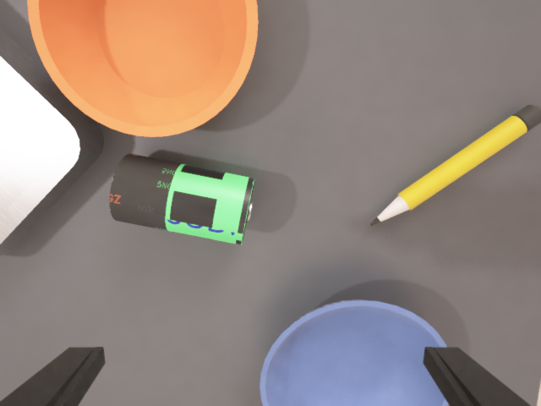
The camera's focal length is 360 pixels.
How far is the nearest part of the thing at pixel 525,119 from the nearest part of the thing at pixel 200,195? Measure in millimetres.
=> 63 millimeters
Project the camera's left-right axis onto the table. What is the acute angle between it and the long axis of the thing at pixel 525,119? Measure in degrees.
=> 37 deg
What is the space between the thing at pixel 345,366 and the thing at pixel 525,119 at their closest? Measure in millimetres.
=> 38 millimeters
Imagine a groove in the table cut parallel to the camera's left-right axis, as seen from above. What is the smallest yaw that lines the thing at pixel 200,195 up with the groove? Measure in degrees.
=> 12 deg
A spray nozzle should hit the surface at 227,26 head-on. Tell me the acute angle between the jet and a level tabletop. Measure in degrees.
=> 44 deg
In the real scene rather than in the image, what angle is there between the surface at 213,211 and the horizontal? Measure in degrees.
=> 6 deg
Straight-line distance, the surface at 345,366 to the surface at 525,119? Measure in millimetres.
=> 162 millimeters
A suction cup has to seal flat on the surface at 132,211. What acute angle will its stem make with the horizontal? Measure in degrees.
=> 68 deg
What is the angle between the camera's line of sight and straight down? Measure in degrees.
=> 15 deg
